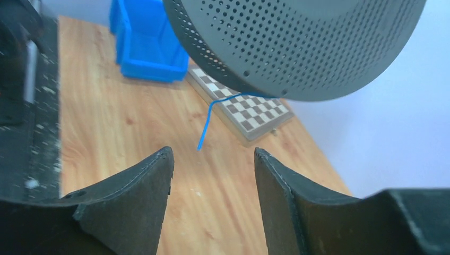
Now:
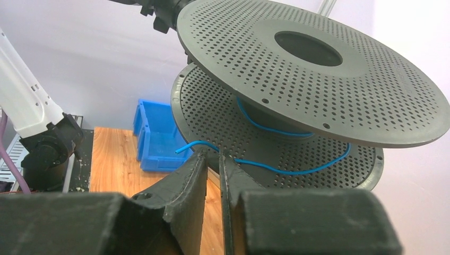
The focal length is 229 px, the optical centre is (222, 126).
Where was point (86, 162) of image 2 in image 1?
[53, 58]
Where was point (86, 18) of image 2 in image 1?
out of view
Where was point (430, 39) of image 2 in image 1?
out of view
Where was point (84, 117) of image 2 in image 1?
[43, 0]
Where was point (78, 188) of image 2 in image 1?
[45, 88]
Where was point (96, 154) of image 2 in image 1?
[64, 50]
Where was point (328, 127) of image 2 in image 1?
moved
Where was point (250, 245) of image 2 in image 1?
on the gripper
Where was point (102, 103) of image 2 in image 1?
out of view
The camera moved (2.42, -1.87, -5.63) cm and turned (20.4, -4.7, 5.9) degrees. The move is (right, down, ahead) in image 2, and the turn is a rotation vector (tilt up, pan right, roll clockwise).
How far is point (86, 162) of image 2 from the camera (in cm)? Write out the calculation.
In image 1: (53, 58)
Lens distortion: small
Corrected for the turn = (53, 58) rotated by (-20.4, 4.7, -5.9) degrees = (83, 158)
Parallax in y = 158 - 162 = -4 px, too small to triangulate
Depth by eye ≈ 56.8 cm
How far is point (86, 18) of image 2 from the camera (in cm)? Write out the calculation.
In image 1: out of view, so can't triangulate
Depth by eye ≈ 59.0 cm
